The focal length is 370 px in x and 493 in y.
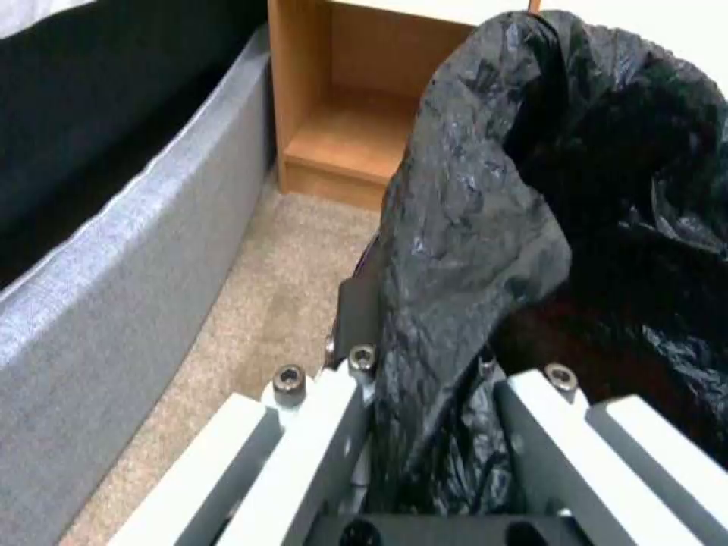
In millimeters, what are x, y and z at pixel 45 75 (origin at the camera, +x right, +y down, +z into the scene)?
(-275, -127, 316)

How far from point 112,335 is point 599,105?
0.423 m

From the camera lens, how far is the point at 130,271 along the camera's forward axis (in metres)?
0.374

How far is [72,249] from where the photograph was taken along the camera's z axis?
13.47 inches

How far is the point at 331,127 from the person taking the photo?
2.514 feet

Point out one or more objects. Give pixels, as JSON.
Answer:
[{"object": "black liner", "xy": [485, 228]}]

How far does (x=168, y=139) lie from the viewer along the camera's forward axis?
48.1 cm

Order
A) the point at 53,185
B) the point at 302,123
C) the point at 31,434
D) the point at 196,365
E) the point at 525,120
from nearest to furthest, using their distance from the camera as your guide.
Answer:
the point at 525,120 → the point at 31,434 → the point at 53,185 → the point at 196,365 → the point at 302,123

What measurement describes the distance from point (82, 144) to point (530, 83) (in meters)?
0.409

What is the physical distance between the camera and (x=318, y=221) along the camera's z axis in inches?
27.26

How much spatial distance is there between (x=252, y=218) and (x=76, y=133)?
13.34 inches

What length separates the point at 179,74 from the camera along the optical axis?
47.9cm

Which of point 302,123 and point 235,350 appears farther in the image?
point 302,123

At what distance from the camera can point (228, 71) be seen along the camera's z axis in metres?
0.603

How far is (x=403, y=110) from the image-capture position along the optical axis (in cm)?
83.4

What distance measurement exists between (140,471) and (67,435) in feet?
0.302

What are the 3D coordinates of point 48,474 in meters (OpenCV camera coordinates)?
(-0.288, 0.138, 0.333)

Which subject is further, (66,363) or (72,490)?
(72,490)
